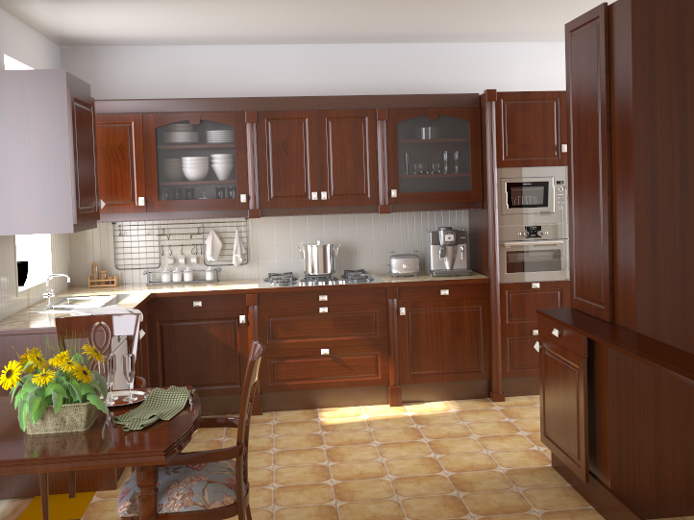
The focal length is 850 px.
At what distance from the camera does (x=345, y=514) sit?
3.77m

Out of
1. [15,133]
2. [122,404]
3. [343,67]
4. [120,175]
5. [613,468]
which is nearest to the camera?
[122,404]

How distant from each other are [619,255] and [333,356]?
93.7 inches

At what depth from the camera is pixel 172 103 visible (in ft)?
17.9

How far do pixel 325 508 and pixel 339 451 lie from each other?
82 centimetres

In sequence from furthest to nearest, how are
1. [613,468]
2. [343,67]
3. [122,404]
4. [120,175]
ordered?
[343,67] → [120,175] → [613,468] → [122,404]

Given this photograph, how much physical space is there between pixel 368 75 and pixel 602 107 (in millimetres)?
2574

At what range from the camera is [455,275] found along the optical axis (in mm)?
5683

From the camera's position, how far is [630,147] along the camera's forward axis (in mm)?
3463

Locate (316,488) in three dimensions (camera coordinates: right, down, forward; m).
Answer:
(-0.14, 1.09, 4.11)

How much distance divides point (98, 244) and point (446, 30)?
2.77 meters

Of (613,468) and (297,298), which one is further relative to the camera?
(297,298)

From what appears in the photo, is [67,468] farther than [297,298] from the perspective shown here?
No

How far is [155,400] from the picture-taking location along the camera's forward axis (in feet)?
8.98

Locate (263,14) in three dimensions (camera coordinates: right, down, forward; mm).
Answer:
(-480, -1418, 4885)

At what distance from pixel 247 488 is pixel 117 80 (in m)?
3.91

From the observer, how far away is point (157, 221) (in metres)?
5.93

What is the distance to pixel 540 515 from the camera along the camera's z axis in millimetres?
3662

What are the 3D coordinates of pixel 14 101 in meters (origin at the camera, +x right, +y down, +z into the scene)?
(-1.56, -0.75, 4.05)

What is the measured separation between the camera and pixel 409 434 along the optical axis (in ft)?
16.1

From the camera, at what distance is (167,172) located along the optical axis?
546 centimetres

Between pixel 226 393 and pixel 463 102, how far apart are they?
2.45 metres

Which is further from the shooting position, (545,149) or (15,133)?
(545,149)
